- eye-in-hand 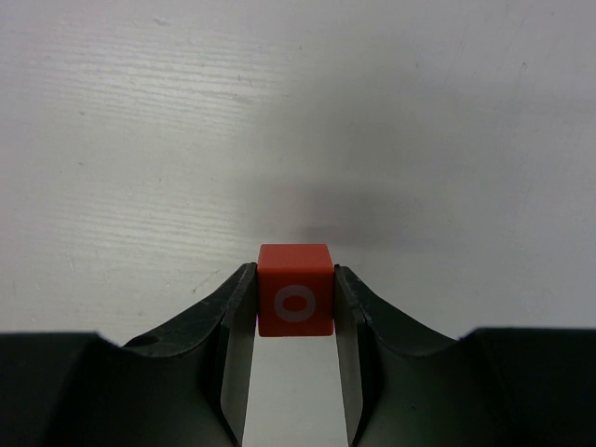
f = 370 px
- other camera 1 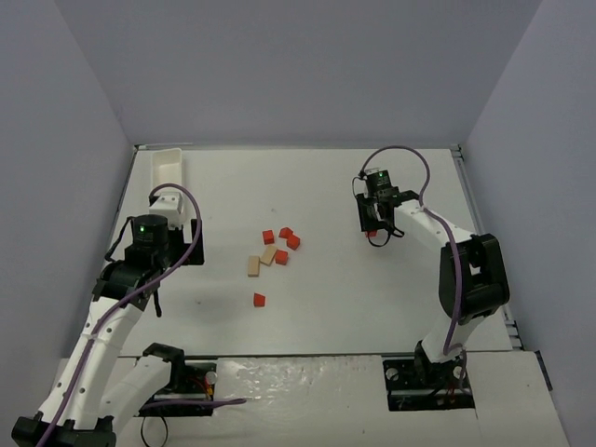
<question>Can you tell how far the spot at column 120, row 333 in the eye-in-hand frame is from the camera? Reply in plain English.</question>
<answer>The depth is 21.7 cm.</answer>
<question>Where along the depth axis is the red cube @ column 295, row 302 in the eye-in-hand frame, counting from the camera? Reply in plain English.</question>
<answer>13.8 cm.</answer>
